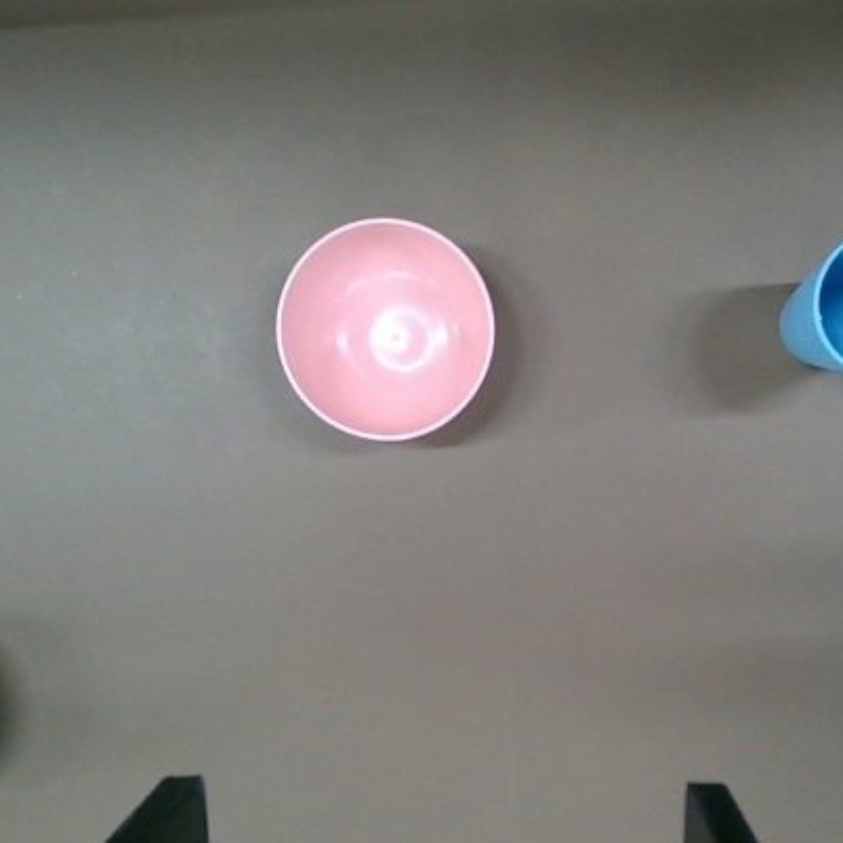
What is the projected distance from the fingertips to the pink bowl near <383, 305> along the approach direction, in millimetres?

roughly 396 mm

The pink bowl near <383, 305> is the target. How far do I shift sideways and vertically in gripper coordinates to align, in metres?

0.068 m left, 0.146 m up

